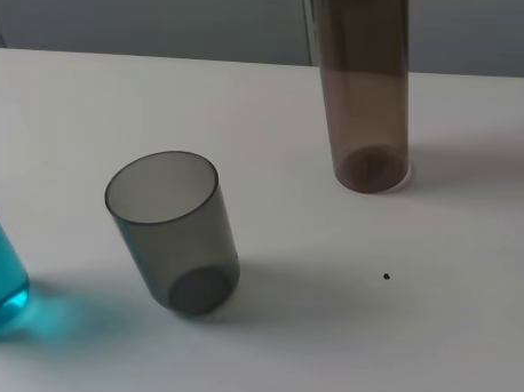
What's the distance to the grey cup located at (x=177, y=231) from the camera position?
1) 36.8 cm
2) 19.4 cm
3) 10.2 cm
1
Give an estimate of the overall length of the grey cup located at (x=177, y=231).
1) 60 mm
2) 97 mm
2
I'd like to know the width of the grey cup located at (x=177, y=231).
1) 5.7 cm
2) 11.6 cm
1
